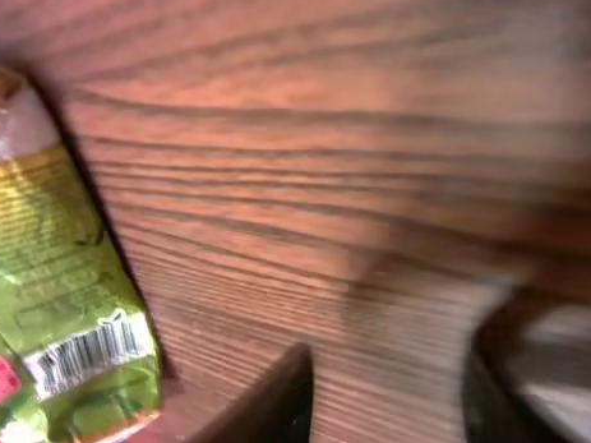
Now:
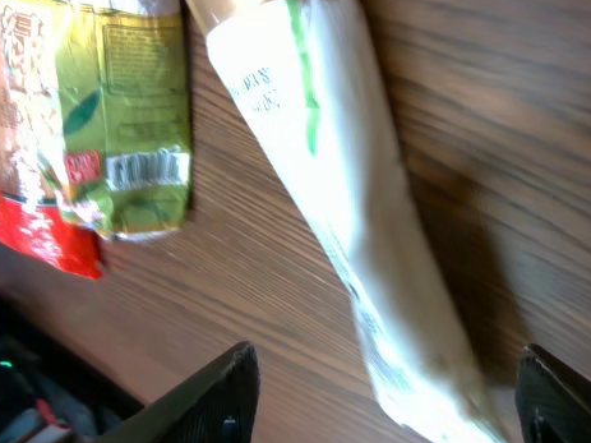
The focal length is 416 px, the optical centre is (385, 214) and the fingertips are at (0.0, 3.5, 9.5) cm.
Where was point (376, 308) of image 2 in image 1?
out of view
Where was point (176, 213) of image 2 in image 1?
[150, 394]
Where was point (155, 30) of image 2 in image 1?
[17, 175]
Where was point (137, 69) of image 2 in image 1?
[10, 234]
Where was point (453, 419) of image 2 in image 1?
out of view
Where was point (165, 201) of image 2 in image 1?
[129, 383]
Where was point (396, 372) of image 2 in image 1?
out of view
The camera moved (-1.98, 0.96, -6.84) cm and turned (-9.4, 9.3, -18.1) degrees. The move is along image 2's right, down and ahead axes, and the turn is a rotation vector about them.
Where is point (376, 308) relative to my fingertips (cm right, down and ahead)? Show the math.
Match in image 1: out of view, so can't triangulate
Estimated depth ≈ 14.5 cm
Right of the camera = (x - centre x) · depth / focal length = (376 - 385) · 14.5 / 416 = -0.3 cm
Down from the camera = (y - centre y) · depth / focal length = (308 - 214) · 14.5 / 416 = 3.3 cm
From the fingertips = (right, down, depth) - fingertips = (-0.3, 3.3, 14.5) - (0.0, 3.5, 9.5) = (-0.3, -0.2, 5.0) cm
Is that point where the fingertips would close? no
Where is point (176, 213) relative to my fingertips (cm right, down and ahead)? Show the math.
Match in image 1: (150, 394)
Lens distortion: small
Without the rotation = (150, 394) rotated by (9.4, -9.3, 18.1) degrees = (26, 238)
Disparity in x = 26 - 176 = -150 px
Pixels from centre = 26 - 385 = -359 px
Depth = (focal length · move right - pixels from centre · move ahead) / disparity = (416 · (-1.98) - (-359) · (-6.84)) / (-150) = (-823.68 - 2455.56) / (-150) = -3279.24 / (-150) = 21.9 cm
Right of the camera = (x - centre x) · depth / focal length = (176 - 385) · 21.9 / 416 = -11.0 cm
Down from the camera = (y - centre y) · depth / focal length = (213 - 214) · 21.9 / 416 = -0.1 cm
From the fingertips = (right, down, depth) - fingertips = (-11.0, -0.1, 21.9) - (0.0, 3.5, 9.5) = (-11.0, -3.6, 12.4) cm
Is that point where the fingertips would close? no
